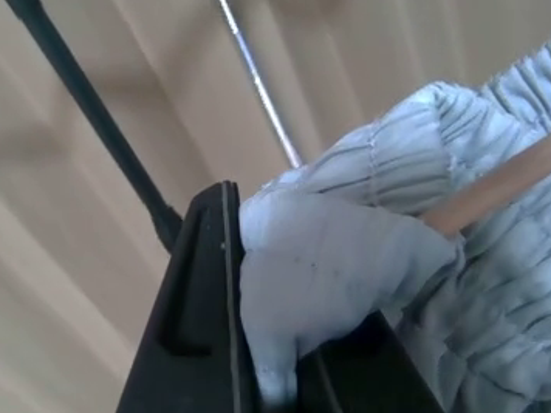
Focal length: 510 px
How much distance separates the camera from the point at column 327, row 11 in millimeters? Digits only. 605
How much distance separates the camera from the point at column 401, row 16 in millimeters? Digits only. 628
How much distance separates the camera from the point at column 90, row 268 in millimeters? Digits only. 713
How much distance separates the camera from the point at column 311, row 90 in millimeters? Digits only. 658
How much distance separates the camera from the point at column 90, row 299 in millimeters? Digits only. 745
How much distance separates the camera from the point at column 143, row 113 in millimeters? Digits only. 625
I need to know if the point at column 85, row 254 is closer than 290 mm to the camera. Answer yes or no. No.
